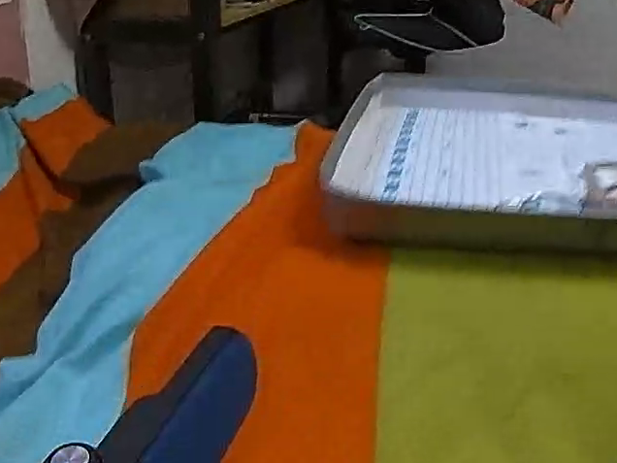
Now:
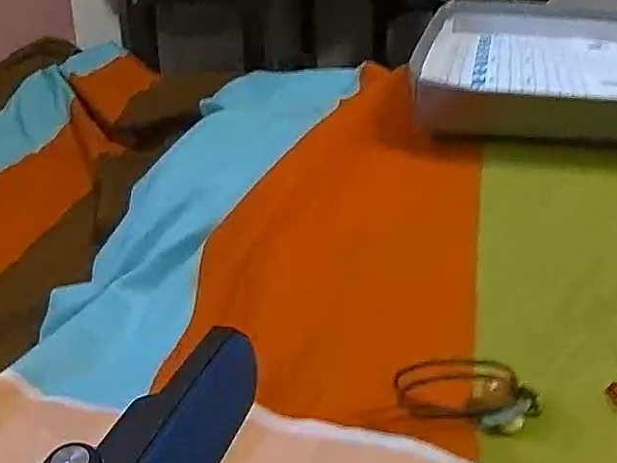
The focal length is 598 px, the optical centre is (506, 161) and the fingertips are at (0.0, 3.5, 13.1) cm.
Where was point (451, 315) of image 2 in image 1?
[352, 425]
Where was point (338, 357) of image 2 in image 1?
[249, 459]
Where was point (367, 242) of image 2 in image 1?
[277, 347]
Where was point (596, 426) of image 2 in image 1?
out of view
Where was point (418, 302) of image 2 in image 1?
[322, 410]
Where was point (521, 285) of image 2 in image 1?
[419, 396]
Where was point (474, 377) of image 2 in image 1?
out of view
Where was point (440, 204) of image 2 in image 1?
[347, 311]
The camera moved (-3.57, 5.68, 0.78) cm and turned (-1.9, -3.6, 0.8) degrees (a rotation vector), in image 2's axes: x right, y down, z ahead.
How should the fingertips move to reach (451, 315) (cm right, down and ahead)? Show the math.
In image 1: (352, 425)
Lens distortion: too large to triangulate
Depth: about 31.2 cm
Right of the camera: about -3.0 cm
Down from the camera: about 8.3 cm
Offset = (right, down, depth) - fingertips = (-3.0, 8.3, 31.2) - (0.0, 3.5, 13.1) = (-3.0, 4.8, 18.1) cm
Between the fingers? no
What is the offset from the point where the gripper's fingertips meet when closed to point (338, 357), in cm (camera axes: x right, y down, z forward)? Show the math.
In image 1: (249, 459)
Lens distortion: too large to triangulate
Depth: about 27.5 cm
Right of the camera: about -8.3 cm
Down from the camera: about 9.7 cm
Offset = (right, down, depth) - fingertips = (-8.3, 9.7, 27.5) - (0.0, 3.5, 13.1) = (-8.3, 6.2, 14.4) cm
Between the fingers? no
